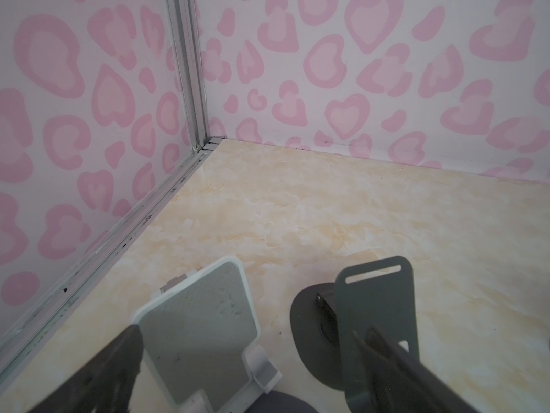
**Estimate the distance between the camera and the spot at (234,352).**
0.148 m

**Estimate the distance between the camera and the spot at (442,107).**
0.395 m

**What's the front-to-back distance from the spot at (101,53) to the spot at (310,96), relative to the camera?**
0.155 m

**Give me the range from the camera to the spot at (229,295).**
0.137 m

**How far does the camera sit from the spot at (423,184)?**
0.378 m

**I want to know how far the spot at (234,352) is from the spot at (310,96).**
0.399 m

